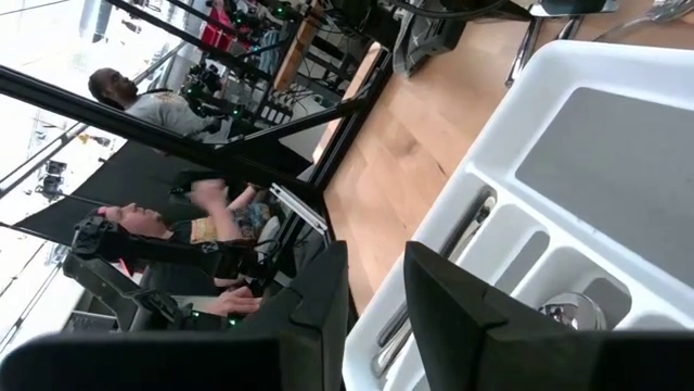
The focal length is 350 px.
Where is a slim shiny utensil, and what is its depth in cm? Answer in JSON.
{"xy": [664, 16], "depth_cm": 26.2}
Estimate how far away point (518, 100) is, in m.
0.31
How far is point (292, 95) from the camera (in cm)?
214.4
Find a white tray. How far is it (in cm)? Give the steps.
Pixel: (581, 155)
Edge pixels: (553, 42), (553, 294)
Apparent span = 294 - 42 = 252 px
Physical span ~ 20.1 cm
Depth = focal length * physical span / apparent span = 350 * 20.1 / 252 = 27.9 cm
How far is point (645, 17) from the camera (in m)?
0.28
